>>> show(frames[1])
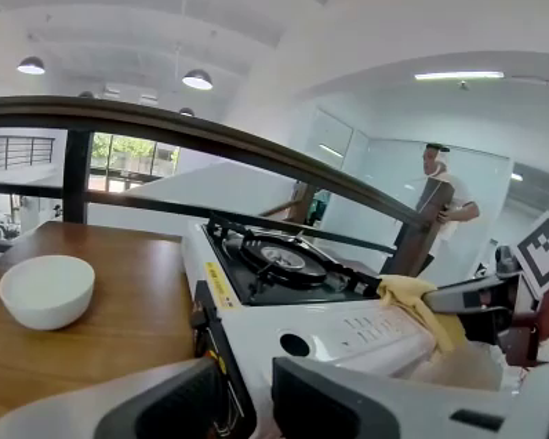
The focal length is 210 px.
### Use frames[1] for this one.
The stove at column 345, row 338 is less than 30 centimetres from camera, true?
yep

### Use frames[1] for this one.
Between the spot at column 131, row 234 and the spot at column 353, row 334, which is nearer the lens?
the spot at column 353, row 334

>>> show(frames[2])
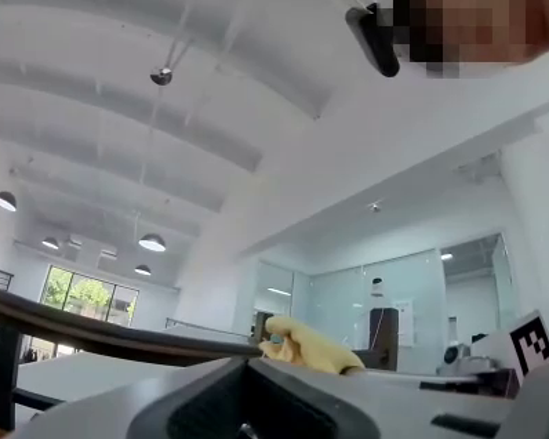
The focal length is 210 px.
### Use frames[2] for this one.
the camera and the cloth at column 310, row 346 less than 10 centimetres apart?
nope

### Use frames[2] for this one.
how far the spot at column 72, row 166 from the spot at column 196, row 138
about 265.0 centimetres

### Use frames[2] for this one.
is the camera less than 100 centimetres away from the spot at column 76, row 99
nope

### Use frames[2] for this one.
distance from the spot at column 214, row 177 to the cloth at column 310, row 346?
about 384.4 centimetres

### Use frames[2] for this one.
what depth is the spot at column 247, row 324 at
about 303.1 centimetres

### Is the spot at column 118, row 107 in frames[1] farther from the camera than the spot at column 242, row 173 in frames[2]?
nope

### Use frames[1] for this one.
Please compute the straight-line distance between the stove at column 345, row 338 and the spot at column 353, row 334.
about 1.5 centimetres

